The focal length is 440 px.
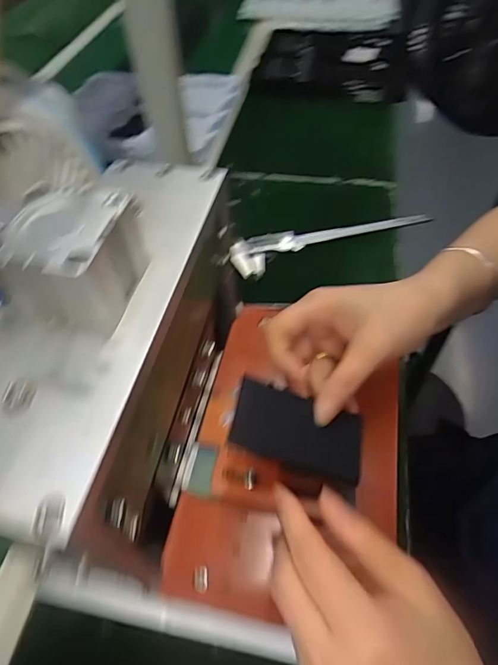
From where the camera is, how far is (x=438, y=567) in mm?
265

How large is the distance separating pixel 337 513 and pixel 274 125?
849mm

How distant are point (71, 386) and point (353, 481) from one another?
0.18 metres

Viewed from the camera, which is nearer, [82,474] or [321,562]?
[82,474]

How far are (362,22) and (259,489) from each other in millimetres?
1285

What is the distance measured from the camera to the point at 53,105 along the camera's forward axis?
0.43 metres

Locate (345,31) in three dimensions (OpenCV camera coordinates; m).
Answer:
(0.239, -0.745, 1.080)

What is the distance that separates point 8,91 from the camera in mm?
382

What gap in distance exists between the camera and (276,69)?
3.075 feet

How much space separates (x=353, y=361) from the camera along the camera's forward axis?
270mm

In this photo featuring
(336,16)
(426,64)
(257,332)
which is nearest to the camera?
(257,332)

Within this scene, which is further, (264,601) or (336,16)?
(336,16)

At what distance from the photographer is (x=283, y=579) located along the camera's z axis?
0.21 metres

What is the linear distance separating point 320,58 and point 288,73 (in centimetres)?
8.3

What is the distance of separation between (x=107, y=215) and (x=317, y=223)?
56.1 centimetres

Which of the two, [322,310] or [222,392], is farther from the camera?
[222,392]

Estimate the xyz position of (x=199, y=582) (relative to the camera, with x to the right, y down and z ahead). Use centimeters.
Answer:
(-2.9, 14.8, 25.9)

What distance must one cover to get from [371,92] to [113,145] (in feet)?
1.75

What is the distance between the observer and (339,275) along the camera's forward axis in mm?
597

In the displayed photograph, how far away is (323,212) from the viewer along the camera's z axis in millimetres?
703

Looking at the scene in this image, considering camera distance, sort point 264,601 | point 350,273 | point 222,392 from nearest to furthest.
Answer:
point 264,601 < point 222,392 < point 350,273

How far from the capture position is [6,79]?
1.253 feet

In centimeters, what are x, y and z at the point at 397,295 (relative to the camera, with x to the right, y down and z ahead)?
(9.5, -2.3, 27.9)
